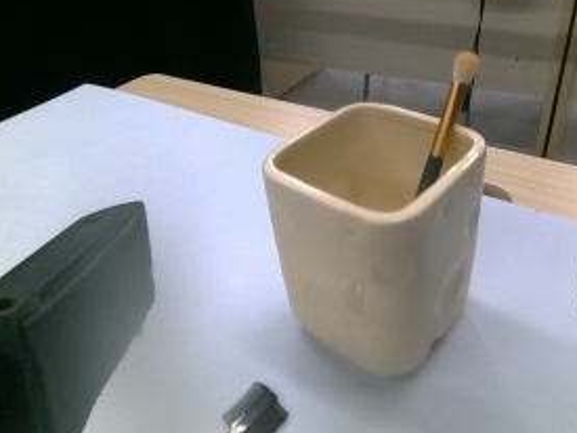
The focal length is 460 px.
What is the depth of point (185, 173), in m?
0.42
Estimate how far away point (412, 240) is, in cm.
17.6
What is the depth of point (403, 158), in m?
0.25
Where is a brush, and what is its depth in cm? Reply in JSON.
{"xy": [447, 127], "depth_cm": 21.4}
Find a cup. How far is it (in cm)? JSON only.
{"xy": [374, 238], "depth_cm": 17.5}
